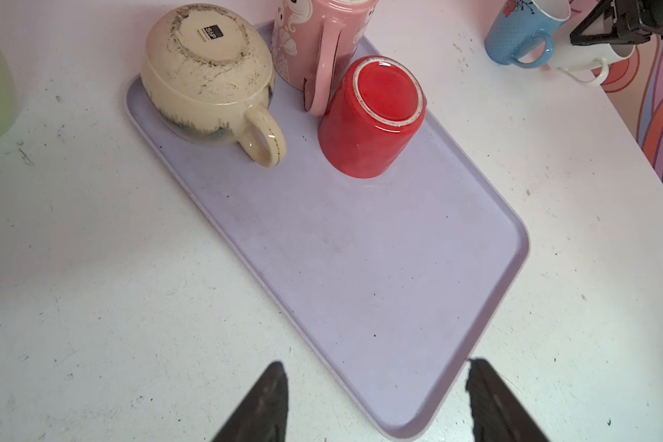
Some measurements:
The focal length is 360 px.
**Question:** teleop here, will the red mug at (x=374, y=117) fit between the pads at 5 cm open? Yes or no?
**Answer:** No.

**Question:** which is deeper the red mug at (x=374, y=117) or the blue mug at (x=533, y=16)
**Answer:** I think the blue mug.

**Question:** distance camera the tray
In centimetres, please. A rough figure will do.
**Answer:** Estimated at 35 cm.

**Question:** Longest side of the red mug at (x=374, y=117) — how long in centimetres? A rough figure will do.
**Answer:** around 11 cm

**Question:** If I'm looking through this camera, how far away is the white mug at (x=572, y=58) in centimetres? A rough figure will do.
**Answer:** I'd say 53 cm.

